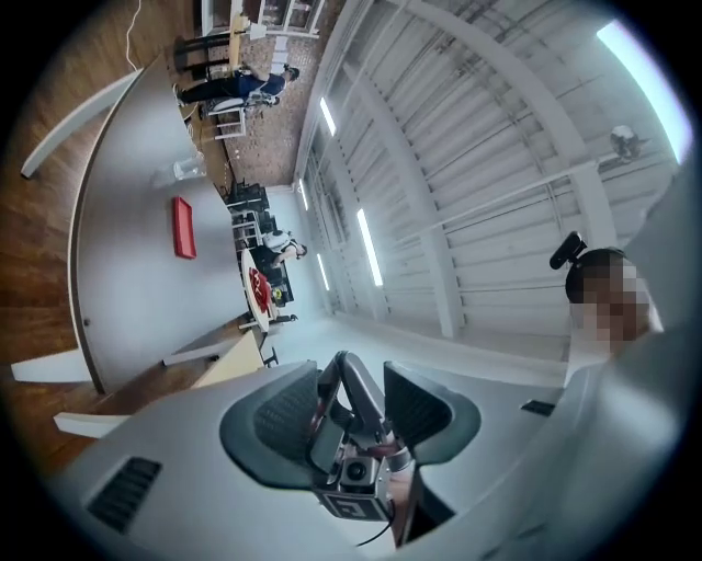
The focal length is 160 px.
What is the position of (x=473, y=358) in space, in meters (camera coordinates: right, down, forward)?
(1.437, 0.963, 1.536)

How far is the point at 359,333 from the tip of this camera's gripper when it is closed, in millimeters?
3744

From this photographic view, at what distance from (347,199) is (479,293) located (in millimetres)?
3273

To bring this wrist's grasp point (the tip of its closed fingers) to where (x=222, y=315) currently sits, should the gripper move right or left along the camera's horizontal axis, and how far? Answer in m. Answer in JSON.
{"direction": "left", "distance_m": 0.629}

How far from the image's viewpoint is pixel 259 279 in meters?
1.800

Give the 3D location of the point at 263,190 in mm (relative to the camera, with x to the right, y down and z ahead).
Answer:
(-2274, -2303, 3879)

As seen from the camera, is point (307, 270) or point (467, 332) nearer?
point (467, 332)

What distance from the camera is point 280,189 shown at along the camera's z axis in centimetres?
554.2

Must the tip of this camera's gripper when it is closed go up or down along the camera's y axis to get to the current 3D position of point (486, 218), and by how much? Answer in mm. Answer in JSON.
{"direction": "up", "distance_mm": 702}

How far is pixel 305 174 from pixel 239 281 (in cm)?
552.4

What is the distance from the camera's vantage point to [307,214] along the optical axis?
5.424 m

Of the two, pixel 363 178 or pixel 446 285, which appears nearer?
pixel 446 285

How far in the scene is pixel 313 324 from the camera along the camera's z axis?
17.991 feet

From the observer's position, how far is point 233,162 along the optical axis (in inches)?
170.54

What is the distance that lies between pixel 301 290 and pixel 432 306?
4.226 metres

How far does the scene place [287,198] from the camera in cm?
561.7

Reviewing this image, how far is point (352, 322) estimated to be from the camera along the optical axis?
459.5cm

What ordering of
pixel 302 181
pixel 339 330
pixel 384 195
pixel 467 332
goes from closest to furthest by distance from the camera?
pixel 467 332
pixel 384 195
pixel 339 330
pixel 302 181

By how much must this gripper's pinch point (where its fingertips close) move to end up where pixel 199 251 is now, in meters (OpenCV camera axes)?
(-0.656, -0.159, 0.462)

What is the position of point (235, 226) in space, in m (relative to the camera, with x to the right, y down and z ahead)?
(-3.234, -1.417, 4.100)

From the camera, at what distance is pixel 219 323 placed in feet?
2.081

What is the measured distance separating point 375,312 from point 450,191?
2777 millimetres

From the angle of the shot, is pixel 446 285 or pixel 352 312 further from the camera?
pixel 352 312

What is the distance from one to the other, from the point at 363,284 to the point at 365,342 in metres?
1.891

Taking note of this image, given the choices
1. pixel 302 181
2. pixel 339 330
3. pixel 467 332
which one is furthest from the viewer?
pixel 302 181

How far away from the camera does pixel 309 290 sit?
562.8cm

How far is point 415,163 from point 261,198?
10.789ft
